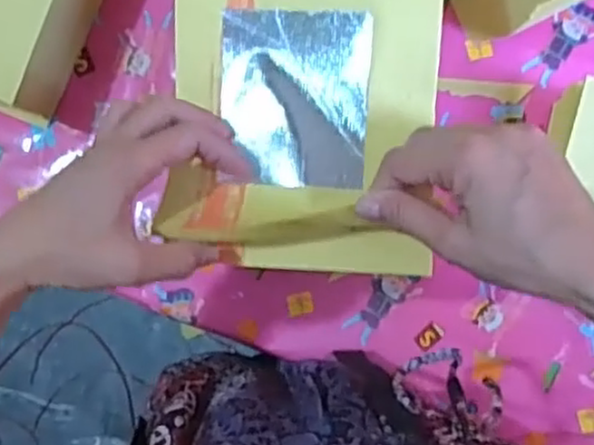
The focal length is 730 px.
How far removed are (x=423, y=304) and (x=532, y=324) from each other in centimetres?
8.8

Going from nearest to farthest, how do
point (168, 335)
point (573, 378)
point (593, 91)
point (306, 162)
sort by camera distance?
point (306, 162) → point (593, 91) → point (573, 378) → point (168, 335)

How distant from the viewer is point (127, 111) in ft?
1.360

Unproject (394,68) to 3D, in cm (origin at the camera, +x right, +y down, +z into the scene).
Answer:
(5.9, -9.3, 44.4)

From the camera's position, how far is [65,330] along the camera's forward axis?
1.389 meters

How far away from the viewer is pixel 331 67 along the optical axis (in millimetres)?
445

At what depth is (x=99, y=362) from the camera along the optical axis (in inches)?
54.71

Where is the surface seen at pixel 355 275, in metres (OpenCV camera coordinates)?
(0.049, 0.045, 0.611)

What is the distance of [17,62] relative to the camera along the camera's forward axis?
1.750 ft

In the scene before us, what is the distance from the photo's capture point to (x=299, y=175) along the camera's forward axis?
1.446ft

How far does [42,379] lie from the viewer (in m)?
1.382

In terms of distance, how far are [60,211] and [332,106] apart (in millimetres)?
176

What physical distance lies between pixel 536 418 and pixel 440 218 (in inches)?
12.15

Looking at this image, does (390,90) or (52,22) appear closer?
(390,90)

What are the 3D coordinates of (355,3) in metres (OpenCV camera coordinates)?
(0.034, -0.131, 0.438)

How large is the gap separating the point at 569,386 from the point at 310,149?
1.025 ft

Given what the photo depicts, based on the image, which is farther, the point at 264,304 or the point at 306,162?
the point at 264,304

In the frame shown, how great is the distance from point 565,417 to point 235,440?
0.979 feet

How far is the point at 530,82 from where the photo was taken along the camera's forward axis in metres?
0.607

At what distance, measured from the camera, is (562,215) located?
338 mm

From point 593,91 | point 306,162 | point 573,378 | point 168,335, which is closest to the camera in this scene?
point 306,162

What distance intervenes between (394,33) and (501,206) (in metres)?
0.148

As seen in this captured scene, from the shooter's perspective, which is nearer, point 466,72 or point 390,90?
point 390,90
